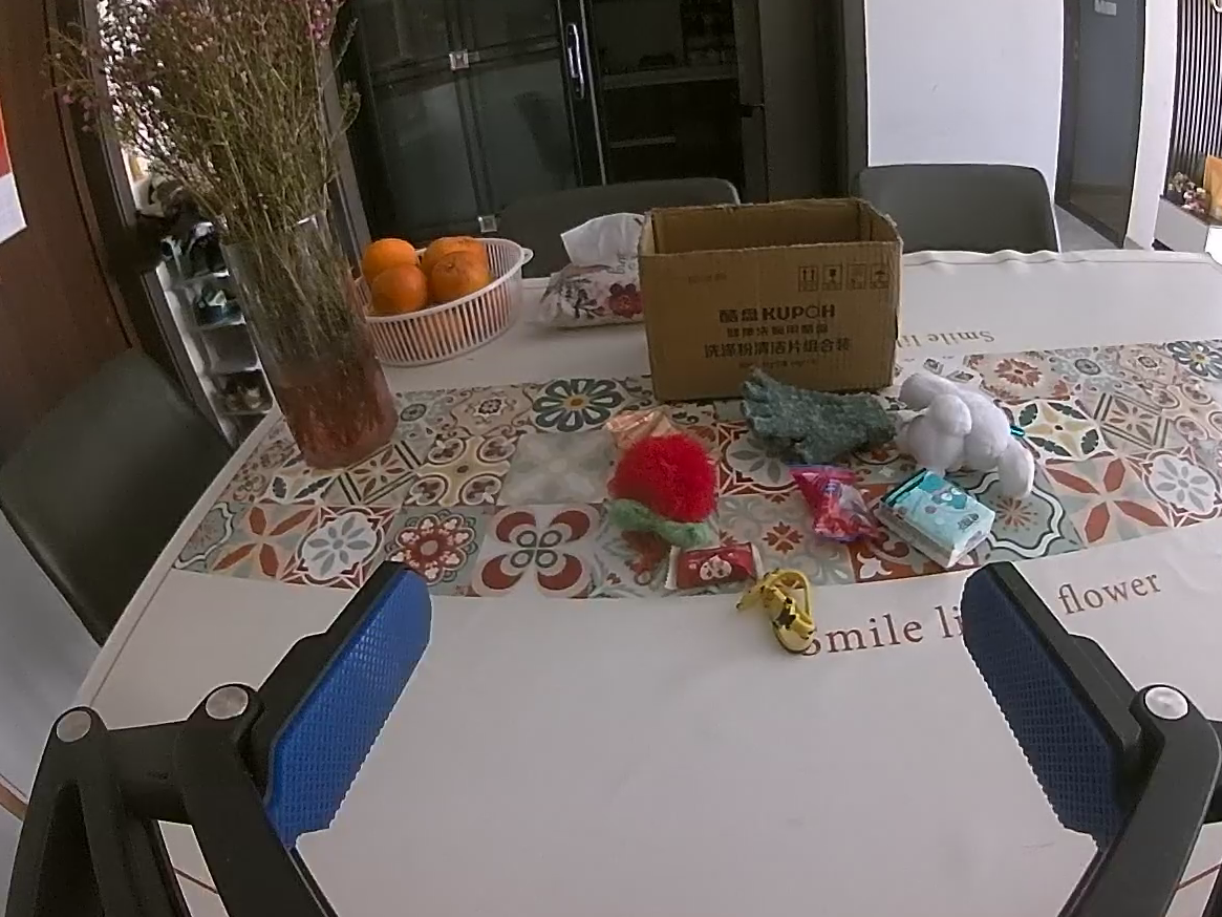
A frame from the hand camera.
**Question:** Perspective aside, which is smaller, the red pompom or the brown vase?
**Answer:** The red pompom.

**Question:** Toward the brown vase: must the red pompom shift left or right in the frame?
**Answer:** Left.

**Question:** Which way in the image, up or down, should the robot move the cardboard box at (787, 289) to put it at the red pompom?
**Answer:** Down.

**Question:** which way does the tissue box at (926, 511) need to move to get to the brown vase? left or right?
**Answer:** Left.

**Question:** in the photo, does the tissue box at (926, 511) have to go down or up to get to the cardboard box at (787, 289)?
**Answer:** Up.

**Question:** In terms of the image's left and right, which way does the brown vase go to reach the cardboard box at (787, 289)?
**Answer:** Right.

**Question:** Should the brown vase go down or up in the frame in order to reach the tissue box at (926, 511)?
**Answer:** Down.

